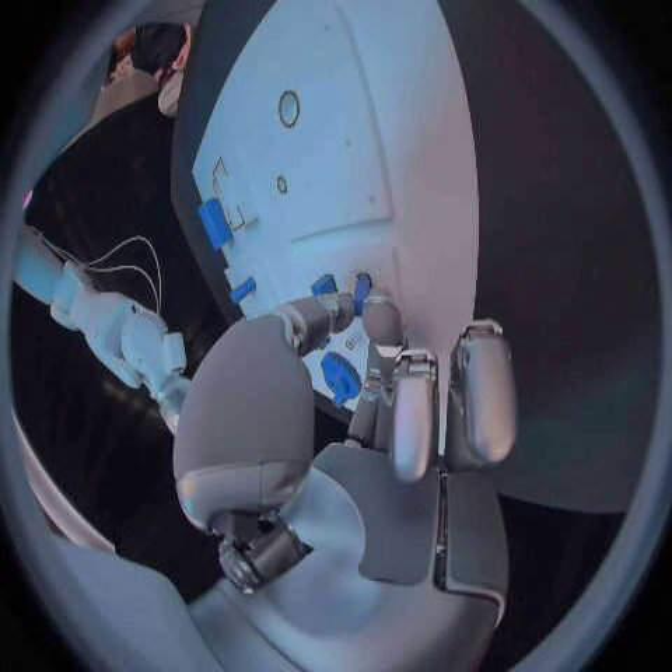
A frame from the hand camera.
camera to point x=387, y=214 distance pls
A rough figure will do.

Around 4 inches

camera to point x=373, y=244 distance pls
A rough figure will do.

Around 5 inches

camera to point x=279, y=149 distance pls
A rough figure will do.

Around 5 inches

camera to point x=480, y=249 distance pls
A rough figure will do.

Around 3 inches

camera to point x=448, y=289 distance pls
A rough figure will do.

Around 4 inches

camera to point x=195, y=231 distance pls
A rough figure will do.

Around 15 inches

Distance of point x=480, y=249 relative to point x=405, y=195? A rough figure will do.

Around 2 inches

